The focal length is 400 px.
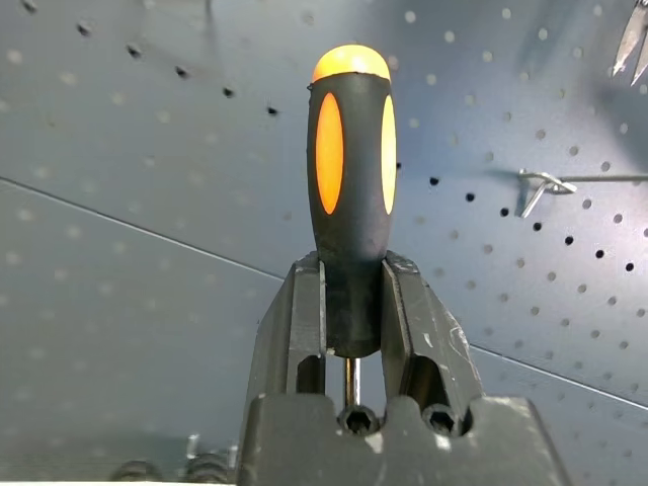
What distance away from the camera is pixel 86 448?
229mm

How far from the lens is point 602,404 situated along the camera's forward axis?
0.900ft

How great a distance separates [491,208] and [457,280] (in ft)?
0.158

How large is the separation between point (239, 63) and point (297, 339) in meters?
0.167

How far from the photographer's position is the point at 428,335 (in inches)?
3.40

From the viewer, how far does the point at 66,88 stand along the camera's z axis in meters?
0.193

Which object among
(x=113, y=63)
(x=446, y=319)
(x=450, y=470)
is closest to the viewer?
(x=450, y=470)

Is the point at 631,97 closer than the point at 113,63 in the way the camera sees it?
No

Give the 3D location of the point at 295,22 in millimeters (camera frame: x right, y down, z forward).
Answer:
(-14, -111, 201)

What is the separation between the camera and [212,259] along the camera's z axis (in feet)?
0.714

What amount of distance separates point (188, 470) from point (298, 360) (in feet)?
0.590

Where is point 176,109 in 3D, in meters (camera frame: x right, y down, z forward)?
(-0.074, -0.067, 0.202)

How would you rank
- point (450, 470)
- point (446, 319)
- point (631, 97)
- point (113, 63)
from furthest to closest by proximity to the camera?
point (631, 97) → point (113, 63) → point (446, 319) → point (450, 470)

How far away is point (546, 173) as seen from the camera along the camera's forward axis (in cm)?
23.4

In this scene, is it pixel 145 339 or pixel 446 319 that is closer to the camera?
pixel 446 319

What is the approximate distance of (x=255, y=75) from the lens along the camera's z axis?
204 millimetres

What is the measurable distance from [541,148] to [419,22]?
0.101m

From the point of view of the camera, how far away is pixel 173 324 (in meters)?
0.222

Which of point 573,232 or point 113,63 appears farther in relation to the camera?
point 573,232

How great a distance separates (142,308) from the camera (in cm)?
21.8

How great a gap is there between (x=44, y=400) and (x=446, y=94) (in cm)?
28.2

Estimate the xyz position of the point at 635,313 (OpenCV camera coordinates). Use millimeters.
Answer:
(212, 49, 264)

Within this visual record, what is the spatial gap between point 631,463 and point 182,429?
12.62 inches
